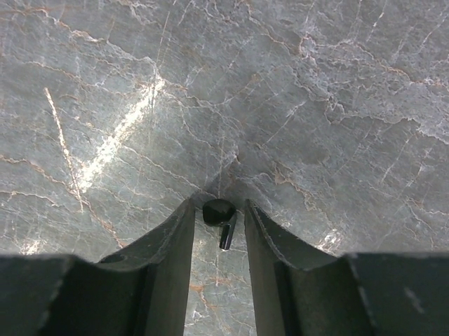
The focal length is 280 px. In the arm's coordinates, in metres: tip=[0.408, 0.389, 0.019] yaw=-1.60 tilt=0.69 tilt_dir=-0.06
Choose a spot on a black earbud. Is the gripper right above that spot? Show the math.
Black earbud: at (219, 211)
Going straight down, the gripper lands at: (219, 206)
Gap right in the picture ≈ 0.000 m
Gap up in the picture ≈ -0.002 m
Picture right, in the arm's axes = (cos(yaw), sin(yaw)) = (cos(-1.60), sin(-1.60)) = (-0.029, -1.000)
Picture up, in the arm's axes = (-sin(yaw), cos(yaw)) = (1.000, -0.029)
Move = gap right × picture right + gap up × picture up = 0.000 × (-0.029, -1.000) + (-0.002) × (1.000, -0.029) = (-0.002, 0.000) m
Goal = tip + move = (0.408, 0.389) + (-0.002, 0.000) = (0.406, 0.389) m
Distance to move = √((-0.002)² + 0.000²) = 0.002 m
Lined up (within 0.02 m)? 0.002 < 0.02, so yes
